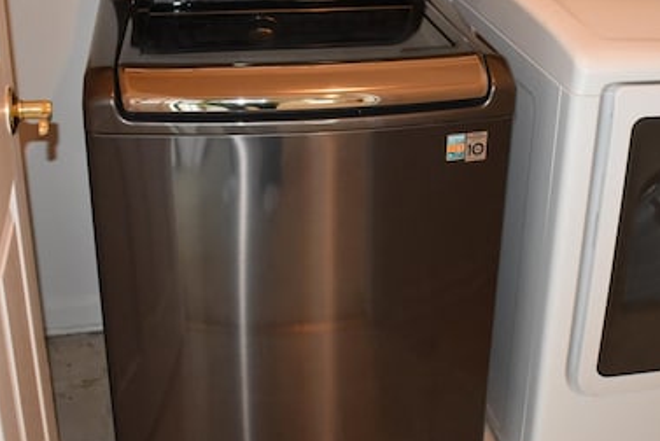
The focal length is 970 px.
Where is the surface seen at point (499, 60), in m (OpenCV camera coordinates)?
(0.27, -0.25, 1.51)

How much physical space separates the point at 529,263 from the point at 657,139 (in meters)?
0.35

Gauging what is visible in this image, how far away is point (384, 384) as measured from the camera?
1701mm

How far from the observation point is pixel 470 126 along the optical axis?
149 centimetres

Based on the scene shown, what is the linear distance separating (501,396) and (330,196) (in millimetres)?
766

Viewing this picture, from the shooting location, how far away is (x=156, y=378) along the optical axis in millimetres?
1635

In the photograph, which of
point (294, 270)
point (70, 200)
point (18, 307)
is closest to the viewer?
point (18, 307)

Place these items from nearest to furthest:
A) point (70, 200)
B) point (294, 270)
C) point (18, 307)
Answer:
point (18, 307)
point (294, 270)
point (70, 200)

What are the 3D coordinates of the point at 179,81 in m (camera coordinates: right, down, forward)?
(-0.22, -0.20, 1.40)

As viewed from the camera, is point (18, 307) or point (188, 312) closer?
point (18, 307)

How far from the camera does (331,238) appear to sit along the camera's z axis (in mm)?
1528

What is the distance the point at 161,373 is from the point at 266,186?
38 centimetres

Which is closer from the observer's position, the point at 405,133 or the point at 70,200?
the point at 405,133

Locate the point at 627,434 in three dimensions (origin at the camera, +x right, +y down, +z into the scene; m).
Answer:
(0.59, 0.42, 1.91)

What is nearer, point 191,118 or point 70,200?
point 191,118

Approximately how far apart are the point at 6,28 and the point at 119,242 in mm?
353

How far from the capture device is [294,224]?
151 cm

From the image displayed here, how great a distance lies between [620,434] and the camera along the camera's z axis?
1906mm

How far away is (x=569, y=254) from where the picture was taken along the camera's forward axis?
1.67 meters

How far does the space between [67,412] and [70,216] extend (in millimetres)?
439

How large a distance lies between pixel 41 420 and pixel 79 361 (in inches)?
36.5

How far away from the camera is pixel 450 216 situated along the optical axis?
156 cm

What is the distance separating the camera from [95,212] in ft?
4.88
